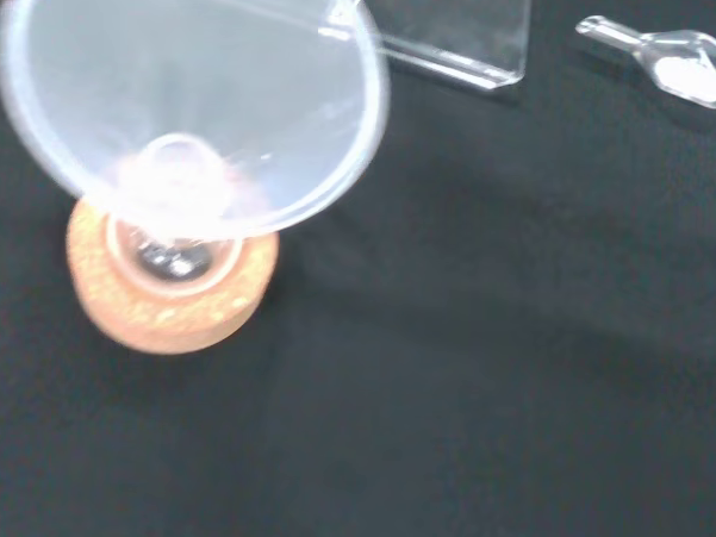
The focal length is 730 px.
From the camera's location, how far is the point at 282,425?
0.296 meters

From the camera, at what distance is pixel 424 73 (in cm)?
38.6

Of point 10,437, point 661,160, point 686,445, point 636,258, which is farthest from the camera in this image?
point 661,160

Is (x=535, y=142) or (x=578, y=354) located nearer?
(x=578, y=354)

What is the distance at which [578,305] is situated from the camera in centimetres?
35.6

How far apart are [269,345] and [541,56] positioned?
23.3 cm

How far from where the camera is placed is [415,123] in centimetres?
37.2

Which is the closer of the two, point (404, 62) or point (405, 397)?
point (405, 397)

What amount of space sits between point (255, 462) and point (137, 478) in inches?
1.74

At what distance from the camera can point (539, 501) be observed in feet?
1.025

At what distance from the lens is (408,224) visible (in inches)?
13.71

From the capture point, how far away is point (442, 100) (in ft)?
1.255

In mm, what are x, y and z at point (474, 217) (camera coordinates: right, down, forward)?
(58, -25, 360)

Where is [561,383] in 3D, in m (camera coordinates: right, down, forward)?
(0.094, 0.053, 0.337)

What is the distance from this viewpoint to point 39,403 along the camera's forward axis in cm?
27.7

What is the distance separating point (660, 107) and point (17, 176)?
1.119 ft

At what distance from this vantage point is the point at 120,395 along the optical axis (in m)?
0.285

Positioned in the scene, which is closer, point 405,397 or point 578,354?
point 405,397

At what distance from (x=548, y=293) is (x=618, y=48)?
170mm

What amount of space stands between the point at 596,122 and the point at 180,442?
0.278 m

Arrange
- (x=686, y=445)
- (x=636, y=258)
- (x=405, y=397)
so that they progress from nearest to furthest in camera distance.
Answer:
(x=405, y=397)
(x=686, y=445)
(x=636, y=258)

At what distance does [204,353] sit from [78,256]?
6.3 cm

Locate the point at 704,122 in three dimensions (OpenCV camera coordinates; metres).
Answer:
(0.202, -0.086, 0.427)
